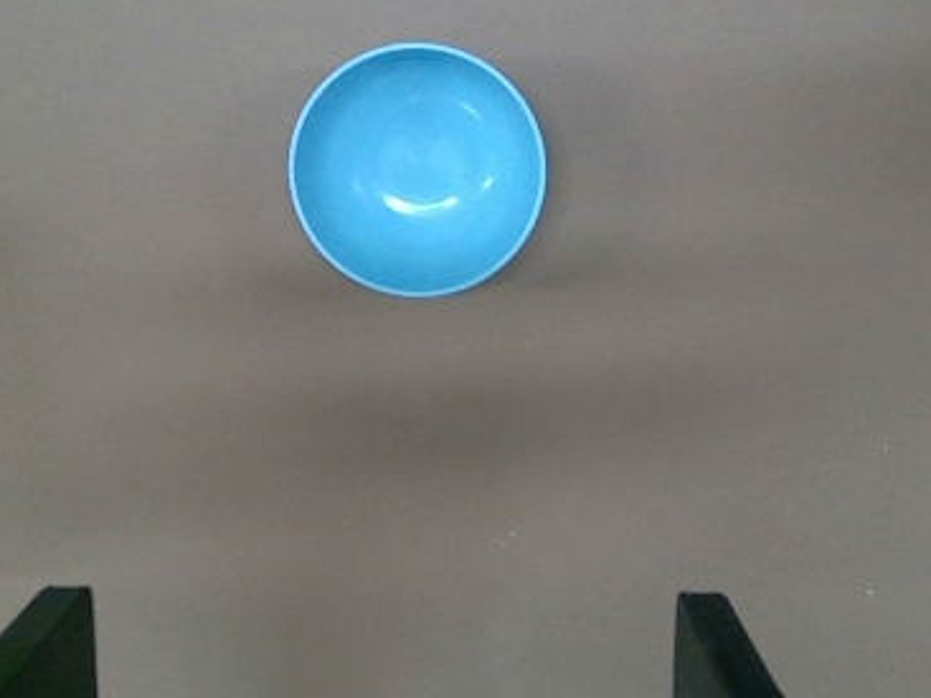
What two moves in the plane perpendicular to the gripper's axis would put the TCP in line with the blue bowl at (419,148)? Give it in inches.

0.3 in left, 3.2 in up

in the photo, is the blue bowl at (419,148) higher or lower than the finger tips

higher

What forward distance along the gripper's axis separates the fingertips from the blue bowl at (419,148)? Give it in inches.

about 15.4 in

